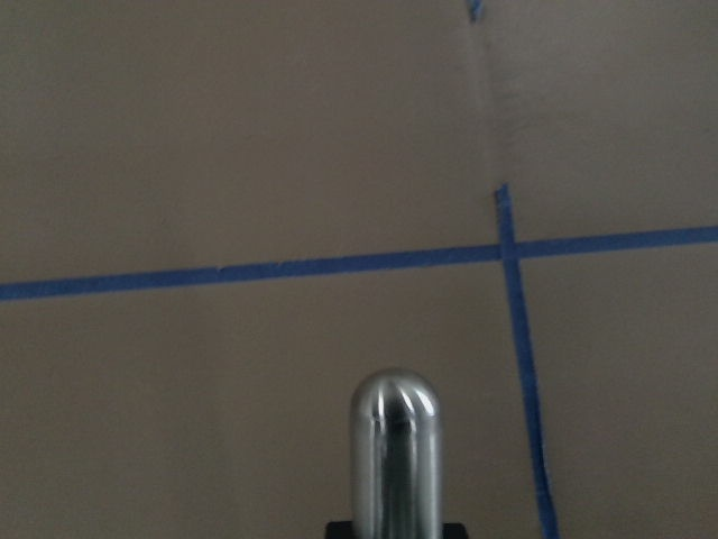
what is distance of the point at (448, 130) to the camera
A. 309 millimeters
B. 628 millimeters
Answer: A
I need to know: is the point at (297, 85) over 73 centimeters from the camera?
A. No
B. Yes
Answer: A
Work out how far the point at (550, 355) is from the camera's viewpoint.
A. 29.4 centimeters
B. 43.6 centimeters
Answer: A
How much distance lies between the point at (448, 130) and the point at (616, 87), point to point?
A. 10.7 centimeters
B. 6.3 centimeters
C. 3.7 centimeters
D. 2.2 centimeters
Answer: A
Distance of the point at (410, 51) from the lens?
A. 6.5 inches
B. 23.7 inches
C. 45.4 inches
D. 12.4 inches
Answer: D
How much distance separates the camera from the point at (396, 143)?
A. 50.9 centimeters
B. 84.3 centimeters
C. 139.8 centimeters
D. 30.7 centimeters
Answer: D
